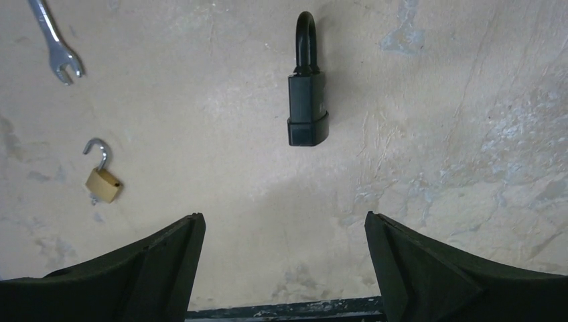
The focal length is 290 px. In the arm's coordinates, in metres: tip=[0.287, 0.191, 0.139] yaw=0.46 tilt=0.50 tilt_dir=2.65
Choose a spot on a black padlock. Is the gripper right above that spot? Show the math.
Black padlock: pixel (308, 123)
Going straight down, the gripper lands at: (329, 140)
Gap right in the image: about -0.005 m
Gap up in the image: about 0.029 m
Image right, in the arm's axes = (cos(yaw), sin(yaw)) = (cos(0.46), sin(0.46)) = (0.896, 0.444)
Image up, in the arm's axes = (-sin(yaw), cos(yaw)) = (-0.444, 0.896)
Move = gap right * image right + gap up * image up = -0.005 * (0.896, 0.444) + 0.029 * (-0.444, 0.896) = (-0.017, 0.024) m
Target = tip + move = (0.287, 0.191) + (-0.017, 0.024) = (0.270, 0.215) m
Length of the move = sqrt((-0.017)^2 + 0.024^2) = 0.029 m
Lined up (within 0.02 m)? 0.029 >= 0.02, so no
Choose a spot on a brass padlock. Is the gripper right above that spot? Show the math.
Brass padlock: pixel (103, 184)
Going straight down, the gripper lands at: (329, 140)
Gap right in the image: about -0.258 m
Gap up in the image: about -0.074 m
Image right, in the arm's axes = (cos(yaw), sin(yaw)) = (cos(0.46), sin(0.46)) = (0.896, 0.444)
Image up, in the arm's axes = (-sin(yaw), cos(yaw)) = (-0.444, 0.896)
Move = gap right * image right + gap up * image up = -0.258 * (0.896, 0.444) + (-0.074) * (-0.444, 0.896) = (-0.198, -0.181) m
Target = tip + move = (0.287, 0.191) + (-0.198, -0.181) = (0.089, 0.010) m
Length of the move = sqrt((-0.198)^2 + (-0.181)^2) = 0.268 m
Lined up (within 0.02 m)? 0.268 >= 0.02, so no
